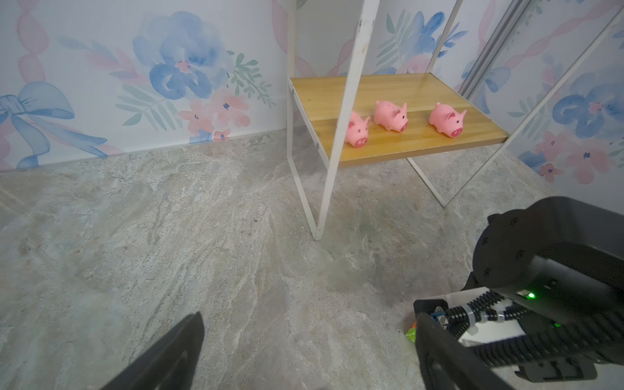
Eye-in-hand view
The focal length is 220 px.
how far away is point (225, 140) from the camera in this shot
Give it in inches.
20 inches

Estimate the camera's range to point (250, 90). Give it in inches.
19 inches

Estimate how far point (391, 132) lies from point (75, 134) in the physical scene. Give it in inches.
22 inches

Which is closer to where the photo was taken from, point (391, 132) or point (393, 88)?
point (391, 132)

